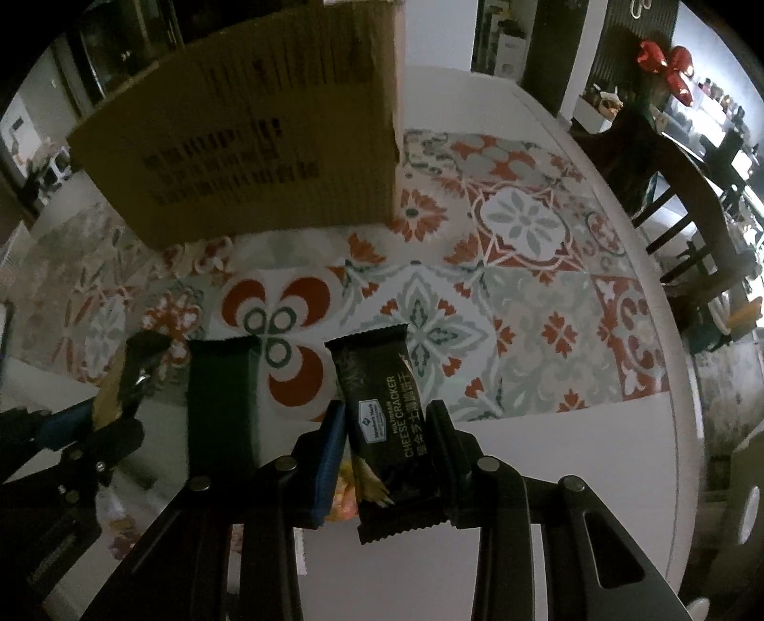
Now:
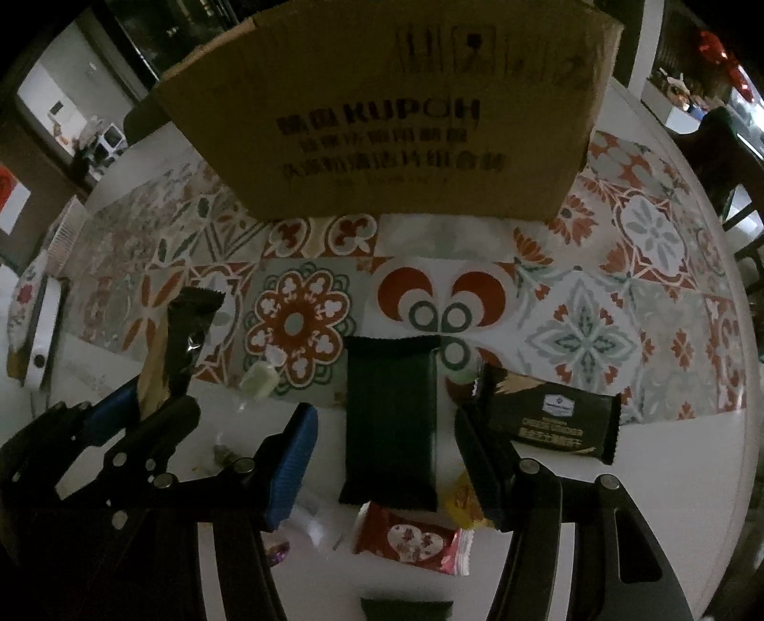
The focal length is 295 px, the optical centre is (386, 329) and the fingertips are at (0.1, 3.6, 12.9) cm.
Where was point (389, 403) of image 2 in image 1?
[215, 398]
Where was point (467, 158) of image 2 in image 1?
[285, 171]
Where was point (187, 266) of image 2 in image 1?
[98, 290]
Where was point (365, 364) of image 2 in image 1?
[199, 365]
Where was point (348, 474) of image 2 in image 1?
[187, 464]
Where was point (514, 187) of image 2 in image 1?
[338, 192]
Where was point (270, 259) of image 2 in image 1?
[153, 281]
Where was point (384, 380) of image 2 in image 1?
[212, 377]
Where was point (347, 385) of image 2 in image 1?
[188, 384]
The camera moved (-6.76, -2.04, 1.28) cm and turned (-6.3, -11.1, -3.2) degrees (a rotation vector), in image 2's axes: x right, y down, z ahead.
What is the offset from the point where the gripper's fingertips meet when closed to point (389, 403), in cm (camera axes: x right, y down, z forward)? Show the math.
Same point in image 1: (215, 398)
Lens distortion: too large to triangulate
Depth by eye: about 14.5 cm
Right of the camera: about 0.1 cm
Down from the camera: about 3.8 cm
Offset = (right, down, depth) - fingertips = (0.1, 3.8, 14.5) - (0.1, 3.6, 12.9) = (0.0, 0.2, 1.6) cm
Between the fingers? maybe
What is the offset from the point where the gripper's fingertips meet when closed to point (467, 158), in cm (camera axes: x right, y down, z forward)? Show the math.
Same point in image 1: (285, 171)
Lens distortion: too large to triangulate
Depth by eye: about 13.2 cm
Right of the camera: about 4.3 cm
Down from the camera: about -9.0 cm
Offset = (right, down, depth) - fingertips = (4.3, -9.0, 13.2) - (0.1, 3.6, 12.9) = (4.2, -12.6, 0.3) cm
Between the fingers? no
